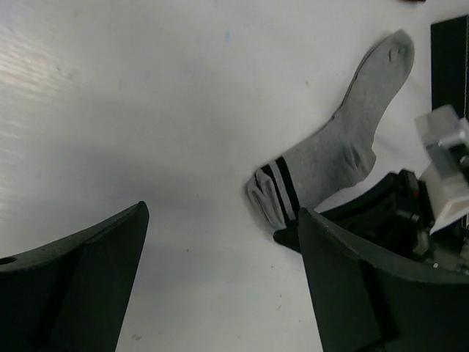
In the photo, the soft grey fabric sock at (335, 158) is found to the right of the gripper.
The distance between the lens and the soft grey fabric sock at (335, 158) is 34.4 centimeters.
